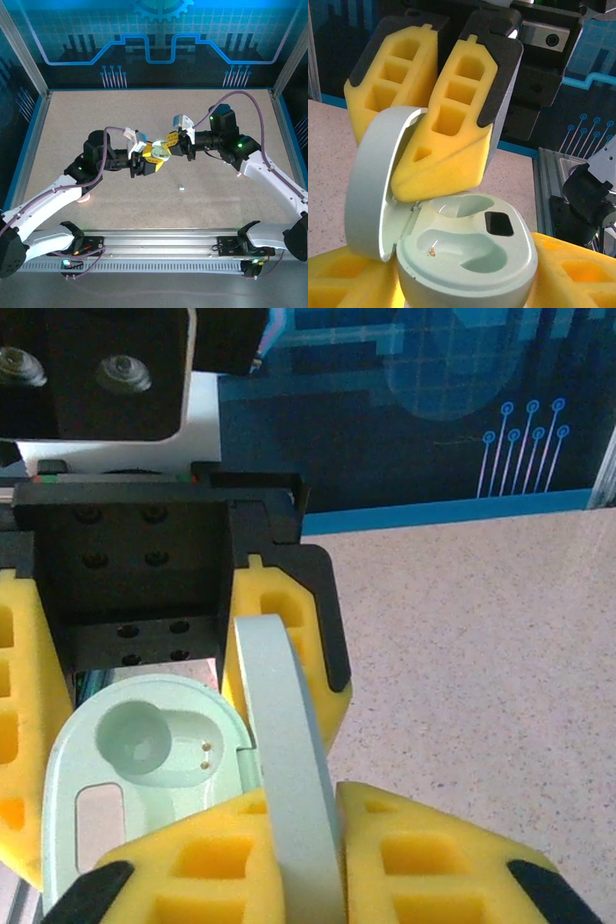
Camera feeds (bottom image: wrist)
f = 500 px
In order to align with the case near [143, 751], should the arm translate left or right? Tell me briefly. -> The case near [143, 751]? left.
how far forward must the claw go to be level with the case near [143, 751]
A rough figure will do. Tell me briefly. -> Something like 12 millimetres.
